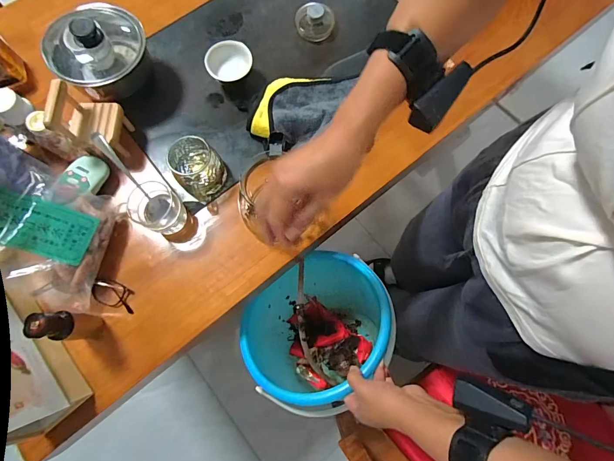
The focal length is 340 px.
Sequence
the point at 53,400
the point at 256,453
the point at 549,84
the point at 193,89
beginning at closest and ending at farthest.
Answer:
the point at 53,400 → the point at 193,89 → the point at 549,84 → the point at 256,453

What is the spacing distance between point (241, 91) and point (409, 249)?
52.2 centimetres

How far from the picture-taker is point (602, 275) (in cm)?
26.4

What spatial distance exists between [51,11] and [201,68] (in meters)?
0.343

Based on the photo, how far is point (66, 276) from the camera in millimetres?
501

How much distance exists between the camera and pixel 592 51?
0.806 meters

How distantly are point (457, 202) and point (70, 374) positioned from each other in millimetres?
620

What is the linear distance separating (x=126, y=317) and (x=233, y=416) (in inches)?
28.52

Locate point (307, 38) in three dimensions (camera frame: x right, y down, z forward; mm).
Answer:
(1, -383, 678)

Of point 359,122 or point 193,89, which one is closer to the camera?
point 359,122

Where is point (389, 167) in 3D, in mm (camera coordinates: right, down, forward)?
(145, -109, 593)

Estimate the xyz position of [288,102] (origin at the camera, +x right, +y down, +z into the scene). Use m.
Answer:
(-0.033, -0.229, 0.610)

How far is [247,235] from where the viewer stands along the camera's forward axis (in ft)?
1.845

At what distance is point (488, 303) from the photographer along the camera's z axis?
41.0cm

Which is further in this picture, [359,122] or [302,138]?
[302,138]

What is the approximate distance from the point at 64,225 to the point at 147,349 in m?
0.222

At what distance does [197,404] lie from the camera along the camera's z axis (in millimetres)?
1108

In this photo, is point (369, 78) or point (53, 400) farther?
point (53, 400)

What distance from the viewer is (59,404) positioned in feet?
1.458

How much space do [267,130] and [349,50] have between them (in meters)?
0.258

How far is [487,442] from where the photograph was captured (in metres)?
0.328

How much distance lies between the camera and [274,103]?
1.985 feet

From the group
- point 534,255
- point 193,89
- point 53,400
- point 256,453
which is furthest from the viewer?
point 256,453
